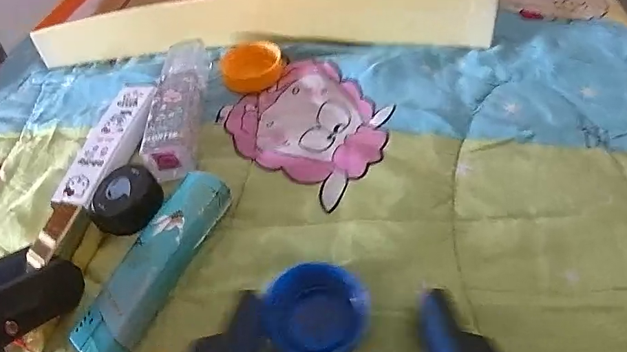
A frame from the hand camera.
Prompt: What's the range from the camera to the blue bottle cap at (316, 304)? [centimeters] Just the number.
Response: 12.8

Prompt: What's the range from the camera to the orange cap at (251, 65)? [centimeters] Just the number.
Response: 20.4

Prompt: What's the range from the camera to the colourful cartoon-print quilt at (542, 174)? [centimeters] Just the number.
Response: 15.7

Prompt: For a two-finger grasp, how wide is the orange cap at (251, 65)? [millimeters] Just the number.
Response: 32

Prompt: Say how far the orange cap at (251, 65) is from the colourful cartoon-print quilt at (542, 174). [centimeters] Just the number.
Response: 14.6

